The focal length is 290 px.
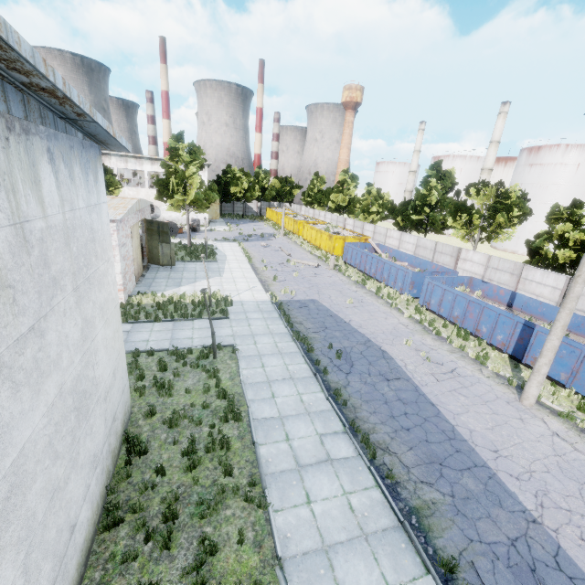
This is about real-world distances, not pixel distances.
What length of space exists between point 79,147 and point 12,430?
16.9ft

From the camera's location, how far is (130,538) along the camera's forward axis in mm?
6348

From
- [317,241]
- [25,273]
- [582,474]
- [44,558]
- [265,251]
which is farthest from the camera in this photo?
[317,241]

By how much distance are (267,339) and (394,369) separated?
6309 mm

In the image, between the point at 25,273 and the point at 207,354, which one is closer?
the point at 25,273

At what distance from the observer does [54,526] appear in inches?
182

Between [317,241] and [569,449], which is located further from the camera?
[317,241]

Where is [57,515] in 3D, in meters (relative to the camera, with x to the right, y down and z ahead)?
(-3.79, 3.58, 4.71)

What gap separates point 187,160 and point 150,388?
85.5ft

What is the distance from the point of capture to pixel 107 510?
6641 millimetres

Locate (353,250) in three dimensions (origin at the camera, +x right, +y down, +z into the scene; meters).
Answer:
(6.44, -4.40, 30.97)

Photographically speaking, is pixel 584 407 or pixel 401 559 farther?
pixel 584 407

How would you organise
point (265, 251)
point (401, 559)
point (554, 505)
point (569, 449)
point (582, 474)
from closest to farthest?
point (401, 559) < point (554, 505) < point (582, 474) < point (569, 449) < point (265, 251)

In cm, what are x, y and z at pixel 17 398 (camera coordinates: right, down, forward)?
(-354, 137, 377)

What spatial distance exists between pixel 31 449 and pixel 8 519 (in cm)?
79

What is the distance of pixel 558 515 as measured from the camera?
25.1 feet

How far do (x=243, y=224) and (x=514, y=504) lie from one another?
54676mm

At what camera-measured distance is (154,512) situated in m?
6.89

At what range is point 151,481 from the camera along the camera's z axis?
7.58 m

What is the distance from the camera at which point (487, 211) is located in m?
30.2

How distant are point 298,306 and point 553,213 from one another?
24819 mm

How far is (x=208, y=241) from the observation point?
3778 centimetres

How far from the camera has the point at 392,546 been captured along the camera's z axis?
666cm
